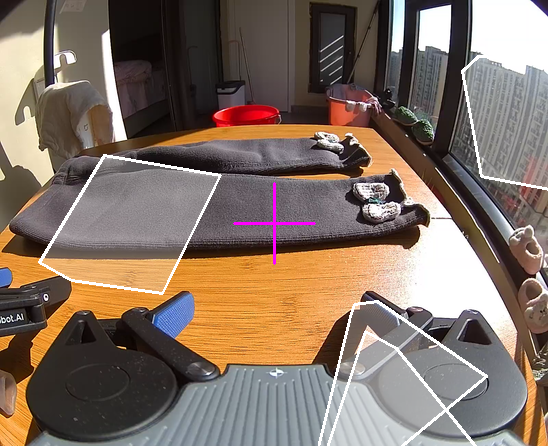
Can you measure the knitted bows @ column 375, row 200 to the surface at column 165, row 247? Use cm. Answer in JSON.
{"result_cm": 18.6}
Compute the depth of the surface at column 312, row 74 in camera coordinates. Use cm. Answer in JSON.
{"result_cm": 214.7}
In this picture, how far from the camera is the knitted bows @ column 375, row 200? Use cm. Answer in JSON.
{"result_cm": 22.2}
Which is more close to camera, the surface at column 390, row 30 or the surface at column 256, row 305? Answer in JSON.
{"result": "surface at column 256, row 305"}
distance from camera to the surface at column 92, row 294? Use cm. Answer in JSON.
{"result_cm": 15.6}
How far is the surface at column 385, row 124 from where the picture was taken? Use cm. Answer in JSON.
{"result_cm": 167.9}
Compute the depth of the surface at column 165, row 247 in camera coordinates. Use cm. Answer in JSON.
{"result_cm": 18.9}
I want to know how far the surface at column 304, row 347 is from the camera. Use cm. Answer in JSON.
{"result_cm": 13.6}
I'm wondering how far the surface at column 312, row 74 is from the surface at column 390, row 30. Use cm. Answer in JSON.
{"result_cm": 93.4}
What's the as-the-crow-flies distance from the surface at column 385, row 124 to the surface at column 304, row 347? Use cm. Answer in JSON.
{"result_cm": 194.4}
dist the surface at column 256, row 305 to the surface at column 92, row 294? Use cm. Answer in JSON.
{"result_cm": 12.9}
